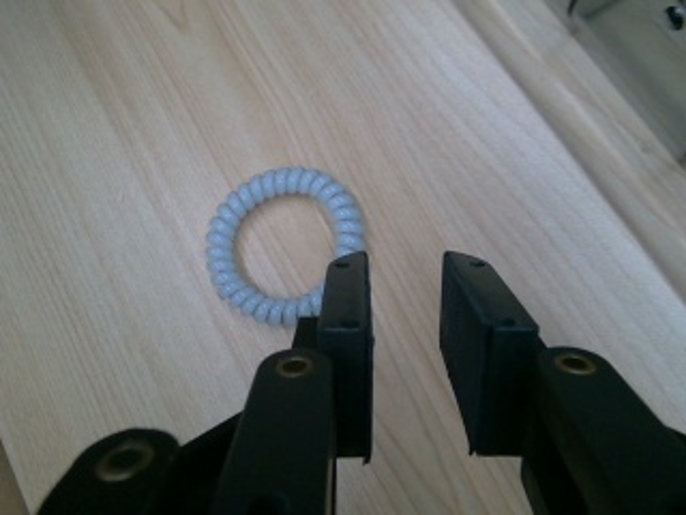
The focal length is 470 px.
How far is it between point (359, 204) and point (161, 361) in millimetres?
84

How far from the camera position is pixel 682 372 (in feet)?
0.435

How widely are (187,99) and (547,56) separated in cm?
12.9

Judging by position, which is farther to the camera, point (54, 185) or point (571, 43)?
point (54, 185)

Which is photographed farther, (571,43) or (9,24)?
(9,24)

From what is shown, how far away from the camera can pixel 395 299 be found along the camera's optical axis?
150 mm

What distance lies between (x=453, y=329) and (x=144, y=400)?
4.50 inches

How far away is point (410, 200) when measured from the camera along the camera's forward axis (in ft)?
0.507

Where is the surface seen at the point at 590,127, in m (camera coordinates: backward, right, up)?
(-0.149, 0.082, 0.043)

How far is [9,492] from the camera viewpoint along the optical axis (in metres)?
0.158

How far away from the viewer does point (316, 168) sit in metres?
0.162

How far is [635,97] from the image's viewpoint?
0.488 feet

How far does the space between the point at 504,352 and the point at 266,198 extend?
109mm

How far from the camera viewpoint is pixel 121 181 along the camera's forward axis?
0.173 meters

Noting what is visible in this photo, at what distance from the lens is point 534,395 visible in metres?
0.069

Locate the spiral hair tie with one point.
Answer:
(281, 245)

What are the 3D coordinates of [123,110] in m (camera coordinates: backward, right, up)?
(-0.178, -0.082, 0.055)

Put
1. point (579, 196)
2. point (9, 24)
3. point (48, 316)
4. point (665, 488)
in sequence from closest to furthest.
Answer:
1. point (665, 488)
2. point (579, 196)
3. point (48, 316)
4. point (9, 24)
